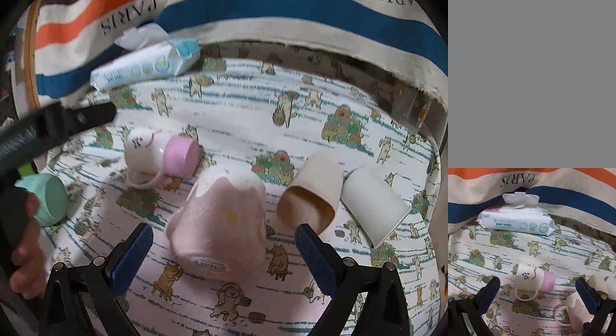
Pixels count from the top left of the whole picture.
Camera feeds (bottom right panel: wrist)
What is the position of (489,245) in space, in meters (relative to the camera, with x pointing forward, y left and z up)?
(0.257, 0.132, 0.020)

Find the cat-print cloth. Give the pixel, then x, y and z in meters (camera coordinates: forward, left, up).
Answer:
(567, 249), at (0.251, -0.103, 0.009)

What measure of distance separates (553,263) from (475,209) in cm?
27.9

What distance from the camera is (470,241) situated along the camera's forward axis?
250 millimetres

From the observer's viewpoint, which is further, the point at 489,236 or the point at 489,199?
the point at 489,236

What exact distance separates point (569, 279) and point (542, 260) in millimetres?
137

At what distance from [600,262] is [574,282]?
13.2 centimetres

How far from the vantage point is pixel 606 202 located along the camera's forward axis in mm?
196

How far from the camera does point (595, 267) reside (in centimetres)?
27.8

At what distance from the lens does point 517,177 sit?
183 millimetres

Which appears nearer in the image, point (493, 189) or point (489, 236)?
point (493, 189)

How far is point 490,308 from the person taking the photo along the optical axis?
174 millimetres

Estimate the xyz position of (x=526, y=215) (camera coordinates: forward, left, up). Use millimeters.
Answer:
(209, 13, 89)

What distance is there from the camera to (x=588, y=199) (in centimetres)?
22.2

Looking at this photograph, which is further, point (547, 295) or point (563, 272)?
point (563, 272)

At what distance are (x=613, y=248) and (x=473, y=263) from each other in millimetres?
683

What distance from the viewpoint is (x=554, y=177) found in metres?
0.188

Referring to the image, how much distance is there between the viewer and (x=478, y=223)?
0.234 metres
